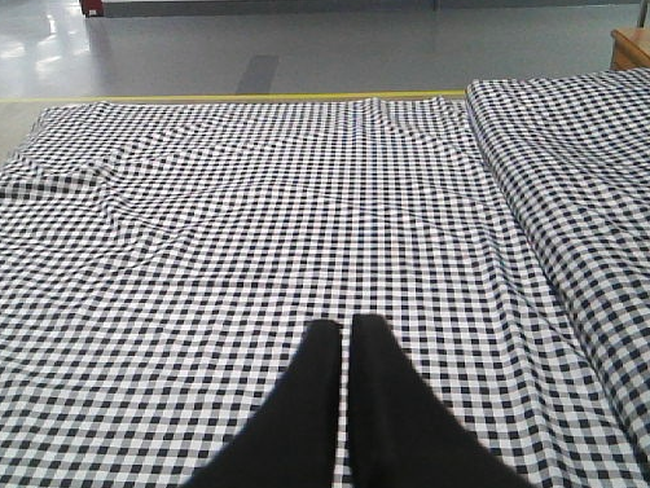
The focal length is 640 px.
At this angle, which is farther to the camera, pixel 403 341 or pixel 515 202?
pixel 515 202

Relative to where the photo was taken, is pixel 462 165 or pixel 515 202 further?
pixel 462 165

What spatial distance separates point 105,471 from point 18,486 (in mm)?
80

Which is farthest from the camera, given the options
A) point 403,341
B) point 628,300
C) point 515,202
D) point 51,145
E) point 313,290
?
point 51,145

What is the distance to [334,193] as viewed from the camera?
3.662 feet

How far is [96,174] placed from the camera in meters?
1.214

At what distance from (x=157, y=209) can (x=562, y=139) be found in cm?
72.0

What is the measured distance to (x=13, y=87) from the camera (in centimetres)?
337.3

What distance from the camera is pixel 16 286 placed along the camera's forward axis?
3.051 ft

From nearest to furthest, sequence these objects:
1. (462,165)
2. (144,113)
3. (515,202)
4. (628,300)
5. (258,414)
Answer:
(258,414)
(628,300)
(515,202)
(462,165)
(144,113)

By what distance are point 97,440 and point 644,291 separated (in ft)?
1.983

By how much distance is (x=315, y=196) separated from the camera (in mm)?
1114

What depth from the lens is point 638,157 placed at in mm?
1035

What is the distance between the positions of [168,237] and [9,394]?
0.339 metres

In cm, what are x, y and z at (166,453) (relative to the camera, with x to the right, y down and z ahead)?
(-15.7, 20.7, 66.5)

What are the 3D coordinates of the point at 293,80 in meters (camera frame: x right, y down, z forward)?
(-0.162, -0.827, 3.226)

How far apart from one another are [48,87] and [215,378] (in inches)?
120.40

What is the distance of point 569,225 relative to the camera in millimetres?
871

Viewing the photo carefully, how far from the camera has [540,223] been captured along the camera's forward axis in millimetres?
920

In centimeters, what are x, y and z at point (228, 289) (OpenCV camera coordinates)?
(-13.2, 6.2, 89.4)

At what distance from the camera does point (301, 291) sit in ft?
2.893

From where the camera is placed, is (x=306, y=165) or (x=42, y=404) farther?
(x=306, y=165)

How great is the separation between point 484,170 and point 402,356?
1111 millimetres
